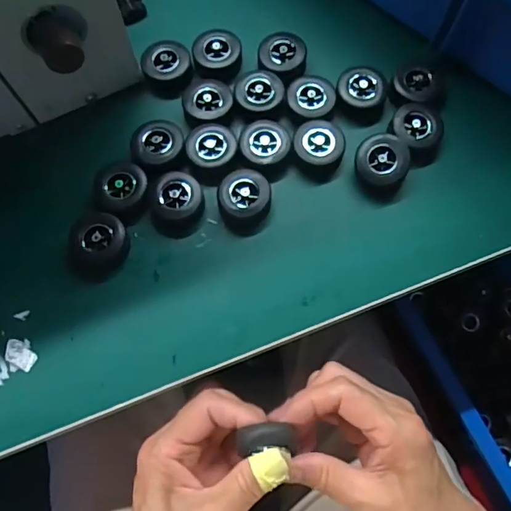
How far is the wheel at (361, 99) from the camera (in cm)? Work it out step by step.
Opposite edges: (361, 66), (361, 124)
Actual size ≈ 4.4 cm
Size in pixels = 124 - 66 = 58 px
Focal length ≈ 480 px
Depth = focal length · actual size / size in pixels = 480 · 4.4 / 58 = 36.4 cm
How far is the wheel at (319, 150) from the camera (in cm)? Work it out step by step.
Opposite edges: (319, 119), (319, 181)
Actual size ≈ 4.4 cm
Size in pixels = 181 - 119 = 62 px
Depth = focal length · actual size / size in pixels = 480 · 4.4 / 62 = 34.1 cm
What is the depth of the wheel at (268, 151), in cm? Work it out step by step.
Opposite edges: (266, 119), (266, 174)
Actual size ≈ 4.0 cm
Size in pixels = 174 - 119 = 55 px
Depth = focal length · actual size / size in pixels = 480 · 4.0 / 55 = 34.9 cm
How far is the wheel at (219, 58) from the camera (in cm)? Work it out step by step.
Opposite edges: (216, 29), (216, 78)
Actual size ≈ 3.8 cm
Size in pixels = 78 - 29 = 49 px
Depth = focal length · actual size / size in pixels = 480 · 3.8 / 49 = 37.2 cm
